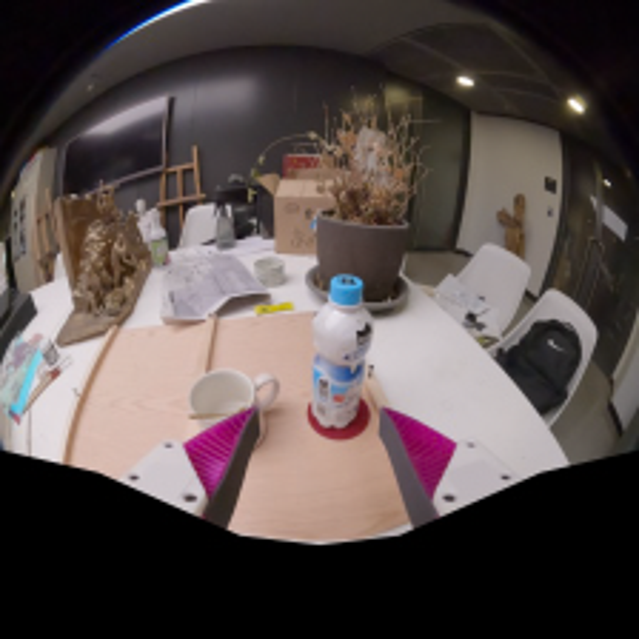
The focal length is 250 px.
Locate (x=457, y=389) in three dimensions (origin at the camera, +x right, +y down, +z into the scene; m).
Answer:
(0.247, 0.129, 0.389)

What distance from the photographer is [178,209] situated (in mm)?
2002

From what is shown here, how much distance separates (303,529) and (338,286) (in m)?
0.271

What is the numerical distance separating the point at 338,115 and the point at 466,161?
223.0 centimetres

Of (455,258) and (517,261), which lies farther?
(455,258)

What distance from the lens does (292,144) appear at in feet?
6.627

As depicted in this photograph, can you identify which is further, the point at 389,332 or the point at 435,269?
the point at 435,269

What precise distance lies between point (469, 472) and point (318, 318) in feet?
0.681

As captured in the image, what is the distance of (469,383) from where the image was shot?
0.400 metres

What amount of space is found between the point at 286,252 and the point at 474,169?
3747 millimetres

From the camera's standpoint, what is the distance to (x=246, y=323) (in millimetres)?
522

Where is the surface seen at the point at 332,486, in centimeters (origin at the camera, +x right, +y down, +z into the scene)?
(1.4, 20.3, 25.1)

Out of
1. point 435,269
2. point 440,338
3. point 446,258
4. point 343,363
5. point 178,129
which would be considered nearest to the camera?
point 343,363

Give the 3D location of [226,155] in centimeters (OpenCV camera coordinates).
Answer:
(-90.4, -156.0, 188.3)

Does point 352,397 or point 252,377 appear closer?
point 352,397

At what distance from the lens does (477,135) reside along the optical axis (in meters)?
2.378

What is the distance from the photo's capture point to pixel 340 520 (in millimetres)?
211

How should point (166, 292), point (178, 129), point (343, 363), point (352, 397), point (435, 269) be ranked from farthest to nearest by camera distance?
point (435, 269), point (178, 129), point (166, 292), point (352, 397), point (343, 363)

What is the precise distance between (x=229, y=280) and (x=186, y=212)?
1.985 m

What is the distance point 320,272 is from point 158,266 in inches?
23.65

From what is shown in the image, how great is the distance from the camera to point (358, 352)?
0.827 ft

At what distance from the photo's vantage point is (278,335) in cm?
49.5

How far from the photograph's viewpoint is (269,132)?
1.884 m
